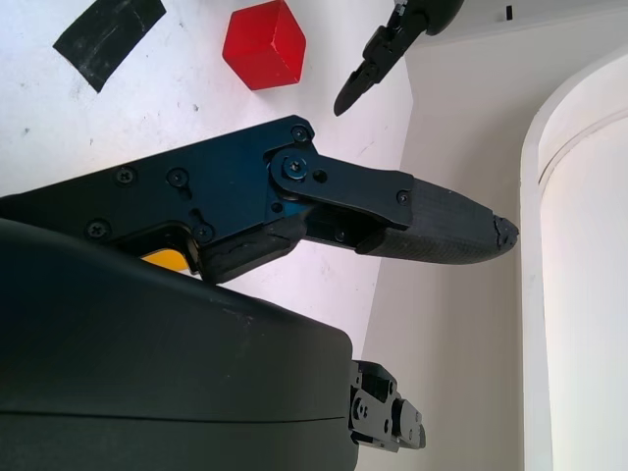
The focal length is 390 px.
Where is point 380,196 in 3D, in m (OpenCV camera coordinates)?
(0.014, -0.009, 0.090)

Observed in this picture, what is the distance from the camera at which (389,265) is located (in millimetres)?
742

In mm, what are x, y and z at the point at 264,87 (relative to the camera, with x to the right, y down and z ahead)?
(-50, -129, 334)

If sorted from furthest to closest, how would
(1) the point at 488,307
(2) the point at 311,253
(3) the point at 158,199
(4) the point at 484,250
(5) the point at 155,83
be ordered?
(1) the point at 488,307 > (2) the point at 311,253 > (5) the point at 155,83 > (4) the point at 484,250 > (3) the point at 158,199

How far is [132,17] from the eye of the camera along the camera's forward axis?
9.18 inches

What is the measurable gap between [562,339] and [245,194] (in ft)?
2.231

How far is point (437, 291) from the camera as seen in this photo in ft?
2.245

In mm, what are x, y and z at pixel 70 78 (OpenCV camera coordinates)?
(-136, -85, 206)

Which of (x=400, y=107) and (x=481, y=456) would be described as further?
(x=400, y=107)

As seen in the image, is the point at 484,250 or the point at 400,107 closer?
the point at 484,250

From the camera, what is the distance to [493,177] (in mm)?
761

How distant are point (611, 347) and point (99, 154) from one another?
0.703m

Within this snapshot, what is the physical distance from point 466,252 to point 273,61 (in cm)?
25.5

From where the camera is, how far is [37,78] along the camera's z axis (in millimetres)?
192

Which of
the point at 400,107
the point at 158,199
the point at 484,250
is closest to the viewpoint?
the point at 158,199

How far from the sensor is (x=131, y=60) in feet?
0.774

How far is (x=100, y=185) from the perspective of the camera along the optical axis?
2.86 inches

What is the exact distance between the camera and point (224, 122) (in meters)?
0.311

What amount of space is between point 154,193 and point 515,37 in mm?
1057

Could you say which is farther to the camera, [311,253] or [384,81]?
[384,81]

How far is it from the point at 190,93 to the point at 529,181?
55.3cm

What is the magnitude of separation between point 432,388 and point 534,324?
0.191m

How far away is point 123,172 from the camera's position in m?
0.075
